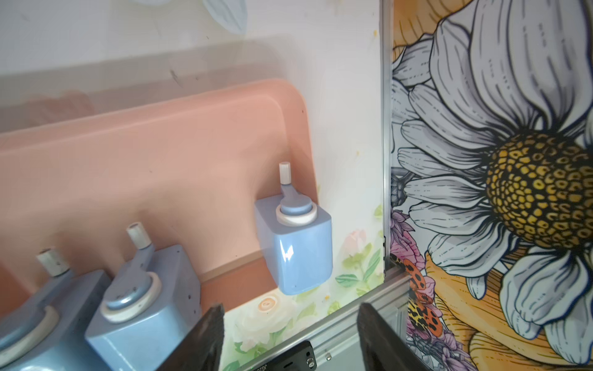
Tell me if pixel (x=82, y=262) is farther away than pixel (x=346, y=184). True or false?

False

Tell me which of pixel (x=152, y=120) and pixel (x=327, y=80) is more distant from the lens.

Pixel (x=327, y=80)

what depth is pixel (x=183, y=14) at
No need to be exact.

157 mm

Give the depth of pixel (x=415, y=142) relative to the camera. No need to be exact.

299 mm

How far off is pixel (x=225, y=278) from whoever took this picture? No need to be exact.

237 mm

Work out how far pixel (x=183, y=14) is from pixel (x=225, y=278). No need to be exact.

231 mm

